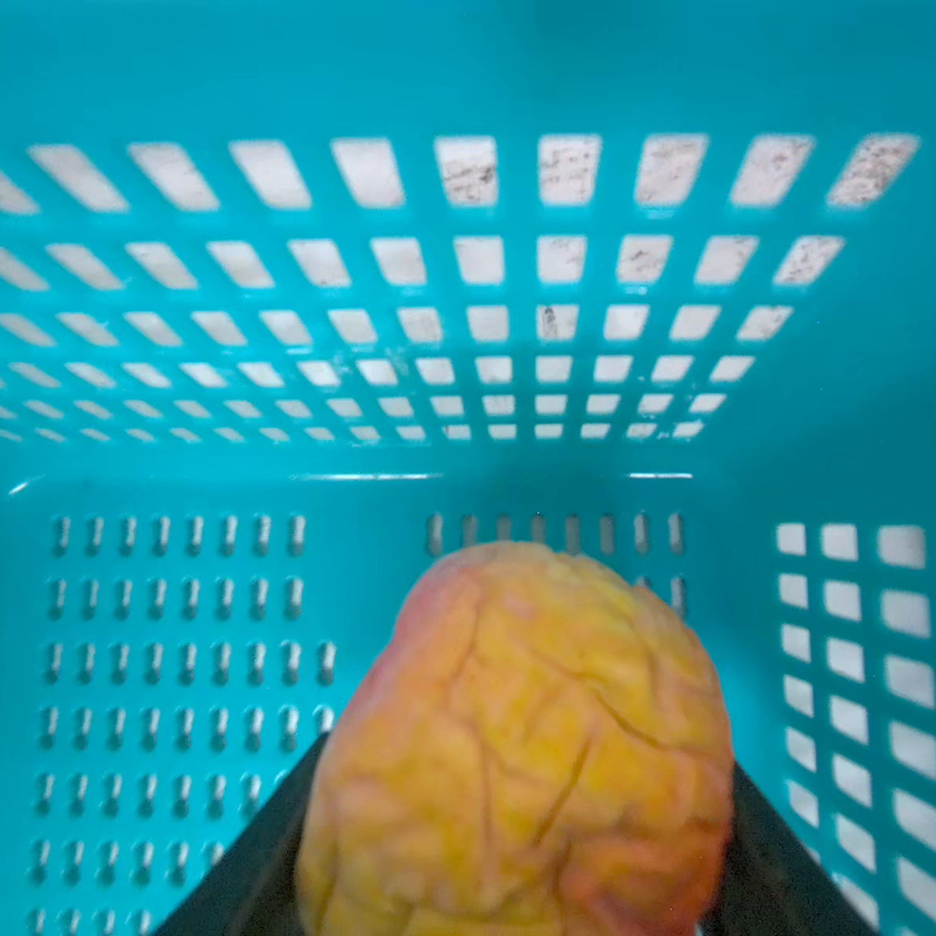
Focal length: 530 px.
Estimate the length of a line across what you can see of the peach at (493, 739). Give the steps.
Real size ≈ 5.5 cm
Endpoints: (331, 739), (731, 739)
Size in pixels = 731 - 331 = 400 px
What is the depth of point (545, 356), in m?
0.09
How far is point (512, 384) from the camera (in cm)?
10.3
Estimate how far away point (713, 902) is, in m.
0.07
